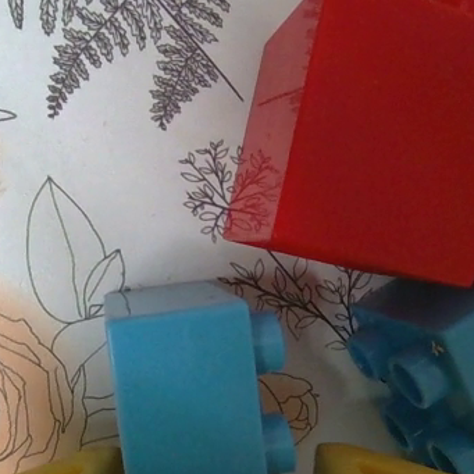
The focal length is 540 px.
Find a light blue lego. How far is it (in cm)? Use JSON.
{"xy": [189, 348], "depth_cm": 7.0}
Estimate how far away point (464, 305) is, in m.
0.082
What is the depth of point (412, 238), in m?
0.076
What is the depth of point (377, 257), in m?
0.075
